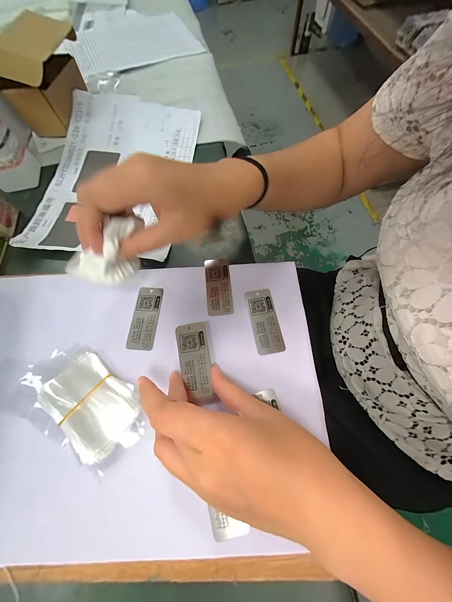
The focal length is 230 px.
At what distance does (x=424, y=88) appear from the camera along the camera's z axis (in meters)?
0.180

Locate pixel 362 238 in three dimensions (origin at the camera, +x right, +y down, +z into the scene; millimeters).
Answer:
(684, -313, 1145)

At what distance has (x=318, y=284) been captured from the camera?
40.4cm

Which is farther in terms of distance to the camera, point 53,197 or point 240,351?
point 53,197

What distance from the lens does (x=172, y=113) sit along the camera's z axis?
1.228 feet

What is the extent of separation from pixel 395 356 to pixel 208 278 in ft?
0.813

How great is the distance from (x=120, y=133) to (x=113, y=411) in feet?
1.353

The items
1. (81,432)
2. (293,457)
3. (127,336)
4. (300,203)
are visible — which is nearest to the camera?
(293,457)

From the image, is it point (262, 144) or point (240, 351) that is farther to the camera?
point (262, 144)

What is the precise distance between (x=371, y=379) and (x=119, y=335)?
1.012ft

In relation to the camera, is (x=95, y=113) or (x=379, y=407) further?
(x=95, y=113)

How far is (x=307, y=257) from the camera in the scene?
1143 millimetres

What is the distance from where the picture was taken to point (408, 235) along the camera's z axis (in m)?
0.190

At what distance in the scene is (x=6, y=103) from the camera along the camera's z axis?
339 mm

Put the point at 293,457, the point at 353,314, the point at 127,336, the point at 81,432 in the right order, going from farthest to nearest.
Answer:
the point at 353,314, the point at 127,336, the point at 81,432, the point at 293,457

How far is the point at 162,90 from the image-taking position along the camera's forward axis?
1.377 ft

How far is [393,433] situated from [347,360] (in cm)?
10.1

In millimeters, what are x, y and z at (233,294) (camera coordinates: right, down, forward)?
(9, -7, 254)

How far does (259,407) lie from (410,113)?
0.273m

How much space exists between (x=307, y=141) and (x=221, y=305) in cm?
21.9

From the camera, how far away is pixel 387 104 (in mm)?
215

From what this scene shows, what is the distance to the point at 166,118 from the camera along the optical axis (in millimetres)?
375

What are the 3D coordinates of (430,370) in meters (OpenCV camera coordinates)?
(0.166, 0.057, 0.186)
